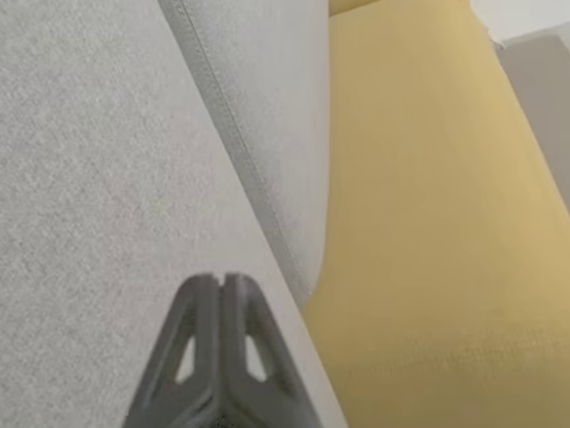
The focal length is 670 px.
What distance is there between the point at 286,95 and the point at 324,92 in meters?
0.386

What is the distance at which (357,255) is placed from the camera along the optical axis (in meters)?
0.956

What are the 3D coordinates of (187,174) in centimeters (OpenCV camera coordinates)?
(-5.4, -2.2, 37.0)

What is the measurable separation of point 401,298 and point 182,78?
0.526 m

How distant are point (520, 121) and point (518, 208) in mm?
292

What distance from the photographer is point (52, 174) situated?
23.9 cm

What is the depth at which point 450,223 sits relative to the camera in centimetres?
95.7

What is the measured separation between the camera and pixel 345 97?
132.9cm

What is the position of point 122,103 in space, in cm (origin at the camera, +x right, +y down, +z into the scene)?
(-7.7, -5.2, 31.0)

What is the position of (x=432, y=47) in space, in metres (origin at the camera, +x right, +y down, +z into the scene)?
(0.296, -0.338, 1.403)

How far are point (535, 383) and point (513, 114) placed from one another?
56.4 cm

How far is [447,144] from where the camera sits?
3.651ft

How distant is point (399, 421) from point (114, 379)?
668mm

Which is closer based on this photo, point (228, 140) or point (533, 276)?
point (228, 140)

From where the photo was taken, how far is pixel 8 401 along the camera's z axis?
0.635 ft

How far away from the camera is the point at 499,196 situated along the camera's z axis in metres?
0.980

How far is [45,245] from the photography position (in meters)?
0.226

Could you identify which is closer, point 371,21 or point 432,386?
point 432,386

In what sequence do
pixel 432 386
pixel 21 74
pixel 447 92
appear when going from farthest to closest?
pixel 447 92 → pixel 432 386 → pixel 21 74

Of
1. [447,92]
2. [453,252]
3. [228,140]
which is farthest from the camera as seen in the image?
[447,92]

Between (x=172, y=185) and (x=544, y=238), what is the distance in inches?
27.23

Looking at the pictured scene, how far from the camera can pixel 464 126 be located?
1.141 meters

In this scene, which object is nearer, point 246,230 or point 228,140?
point 246,230
